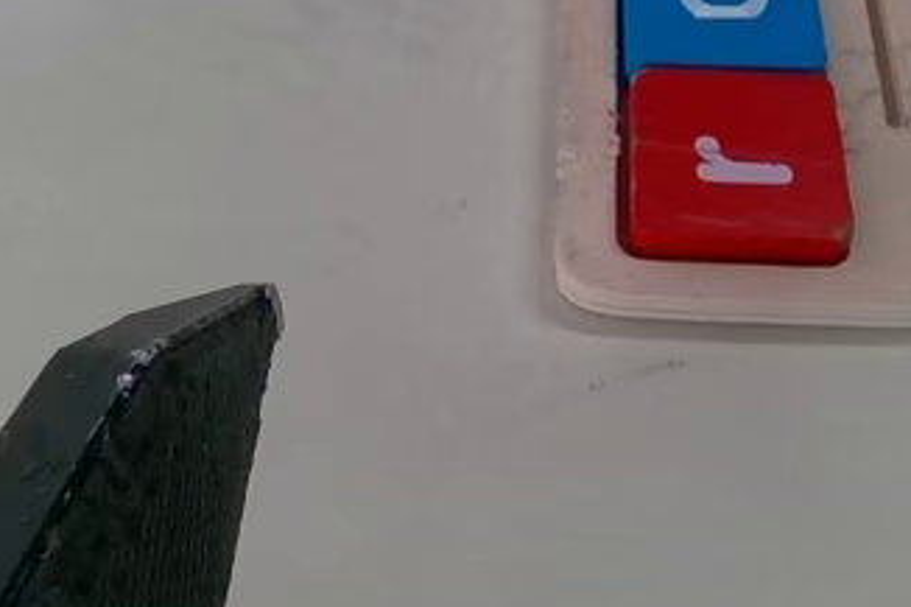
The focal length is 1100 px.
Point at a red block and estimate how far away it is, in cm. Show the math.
Pixel: (733, 160)
Endpoints: (626, 162), (844, 170)
Apparent size = √((844 − 626)² + (170 − 162)²) = 218 px
Real size ≈ 3.1 cm
Distance from the camera = focal length × real size ÷ apparent size = 1100 × 3.1 ÷ 218 = 15.6 cm
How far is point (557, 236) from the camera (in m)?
0.153
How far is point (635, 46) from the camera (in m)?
0.166
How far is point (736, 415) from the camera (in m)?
0.143
